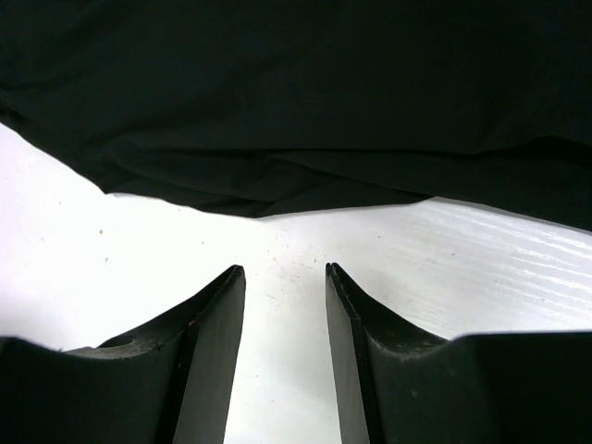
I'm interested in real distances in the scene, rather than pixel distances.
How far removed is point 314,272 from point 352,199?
5.6 centimetres

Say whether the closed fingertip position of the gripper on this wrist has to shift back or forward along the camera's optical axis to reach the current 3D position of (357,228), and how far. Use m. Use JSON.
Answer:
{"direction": "forward", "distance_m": 0.073}

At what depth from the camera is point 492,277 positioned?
0.621 feet

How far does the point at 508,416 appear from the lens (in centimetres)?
2.9

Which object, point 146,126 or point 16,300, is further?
point 16,300

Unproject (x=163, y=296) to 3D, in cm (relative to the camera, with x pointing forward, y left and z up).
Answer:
(31.1, 11.5, -6.1)

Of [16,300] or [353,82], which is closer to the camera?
[353,82]

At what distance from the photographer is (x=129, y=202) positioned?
1.046 ft

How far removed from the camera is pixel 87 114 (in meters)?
0.319

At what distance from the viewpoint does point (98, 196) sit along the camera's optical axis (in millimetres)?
339

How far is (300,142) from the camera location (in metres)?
0.219

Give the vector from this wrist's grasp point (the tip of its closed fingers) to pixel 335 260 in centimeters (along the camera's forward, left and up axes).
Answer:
(8.2, -2.9, -0.3)

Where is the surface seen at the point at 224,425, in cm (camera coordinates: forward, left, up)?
(10.9, 2.2, -6.0)

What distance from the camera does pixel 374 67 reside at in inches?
7.89

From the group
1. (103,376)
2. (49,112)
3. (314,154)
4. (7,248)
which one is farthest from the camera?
(7,248)

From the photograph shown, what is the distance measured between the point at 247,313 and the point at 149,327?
189mm

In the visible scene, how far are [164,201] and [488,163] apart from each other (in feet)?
0.773

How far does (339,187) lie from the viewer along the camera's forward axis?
21.7cm

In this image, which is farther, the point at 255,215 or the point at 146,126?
the point at 146,126

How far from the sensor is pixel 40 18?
1.089 ft

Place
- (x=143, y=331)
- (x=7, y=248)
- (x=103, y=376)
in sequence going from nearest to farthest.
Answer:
(x=103, y=376) → (x=143, y=331) → (x=7, y=248)

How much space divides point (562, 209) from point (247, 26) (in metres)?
0.207

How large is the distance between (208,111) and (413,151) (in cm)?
14.2

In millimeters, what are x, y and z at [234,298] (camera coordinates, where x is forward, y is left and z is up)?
(122, 21, -25)

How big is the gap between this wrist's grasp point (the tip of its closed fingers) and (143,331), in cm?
7.4

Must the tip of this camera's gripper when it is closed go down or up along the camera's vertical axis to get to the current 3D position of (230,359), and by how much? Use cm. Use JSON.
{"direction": "down", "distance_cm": 2.3}

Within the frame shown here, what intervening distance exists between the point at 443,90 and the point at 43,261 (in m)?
0.427
